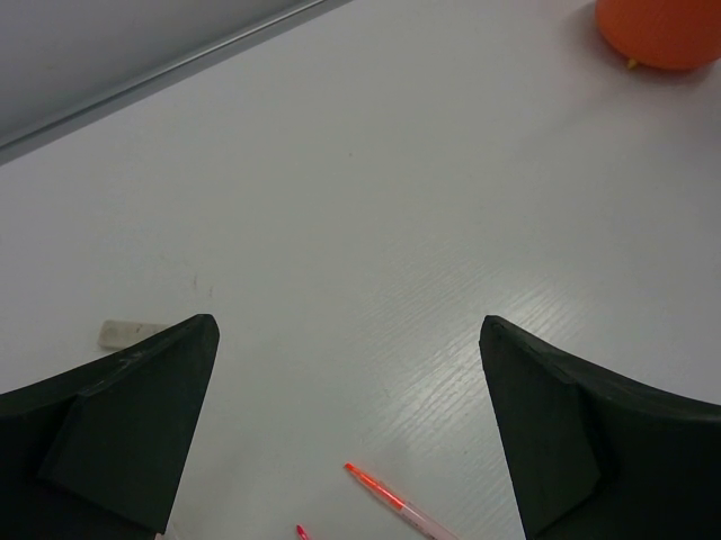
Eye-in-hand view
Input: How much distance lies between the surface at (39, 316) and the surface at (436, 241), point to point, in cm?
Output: around 32.4 cm
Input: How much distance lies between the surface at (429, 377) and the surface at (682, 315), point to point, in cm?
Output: around 20.7 cm
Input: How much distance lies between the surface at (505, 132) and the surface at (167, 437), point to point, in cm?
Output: around 40.2 cm
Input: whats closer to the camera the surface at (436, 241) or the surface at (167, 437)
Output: the surface at (167, 437)
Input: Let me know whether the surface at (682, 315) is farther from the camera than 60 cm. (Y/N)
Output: N
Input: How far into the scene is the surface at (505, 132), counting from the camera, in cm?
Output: around 42.1 cm
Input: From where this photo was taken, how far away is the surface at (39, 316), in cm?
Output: around 34.4 cm
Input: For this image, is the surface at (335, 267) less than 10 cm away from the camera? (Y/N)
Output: N
